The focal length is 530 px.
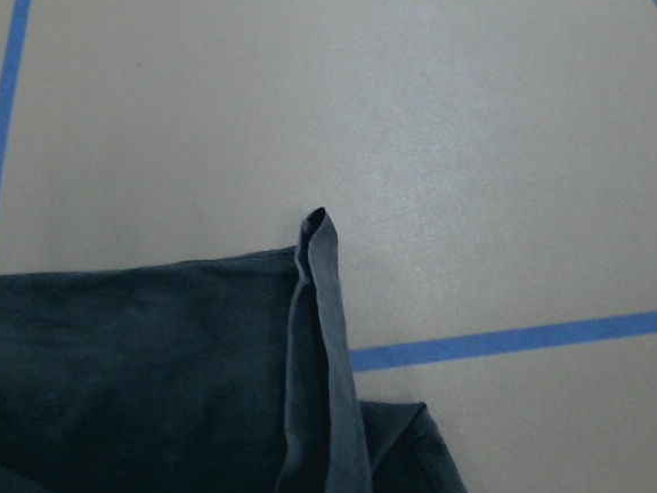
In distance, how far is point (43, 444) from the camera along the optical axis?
203 mm

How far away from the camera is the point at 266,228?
0.851ft

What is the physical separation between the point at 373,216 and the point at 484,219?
55mm

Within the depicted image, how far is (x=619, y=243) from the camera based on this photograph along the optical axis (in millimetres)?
255

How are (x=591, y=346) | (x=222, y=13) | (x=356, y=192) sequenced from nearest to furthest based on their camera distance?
(x=591, y=346)
(x=356, y=192)
(x=222, y=13)

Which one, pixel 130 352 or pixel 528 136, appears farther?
pixel 528 136

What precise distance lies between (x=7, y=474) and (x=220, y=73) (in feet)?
0.725

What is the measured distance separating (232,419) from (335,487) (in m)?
0.049

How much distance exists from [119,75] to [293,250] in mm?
154

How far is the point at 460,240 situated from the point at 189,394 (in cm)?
14.2

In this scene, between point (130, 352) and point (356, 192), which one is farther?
point (356, 192)

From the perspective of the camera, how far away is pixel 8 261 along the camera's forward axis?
25.2 centimetres

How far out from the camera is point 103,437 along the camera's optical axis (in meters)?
0.205

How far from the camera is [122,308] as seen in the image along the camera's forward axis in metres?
0.235

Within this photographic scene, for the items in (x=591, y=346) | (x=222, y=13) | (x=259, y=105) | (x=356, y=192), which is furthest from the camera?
(x=222, y=13)

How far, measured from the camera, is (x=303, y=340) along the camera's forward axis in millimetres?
226

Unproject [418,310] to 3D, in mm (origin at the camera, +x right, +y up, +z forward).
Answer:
(41, -29, 240)

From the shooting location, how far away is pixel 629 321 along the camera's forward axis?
0.778 feet

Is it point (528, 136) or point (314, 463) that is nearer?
point (314, 463)

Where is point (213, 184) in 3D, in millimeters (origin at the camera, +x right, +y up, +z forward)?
(-59, 32, 271)

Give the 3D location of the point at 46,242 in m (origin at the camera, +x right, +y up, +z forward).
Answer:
(-0.136, 0.002, 0.257)

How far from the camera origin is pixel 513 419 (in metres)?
0.219

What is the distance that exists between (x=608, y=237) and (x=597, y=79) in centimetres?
10.4
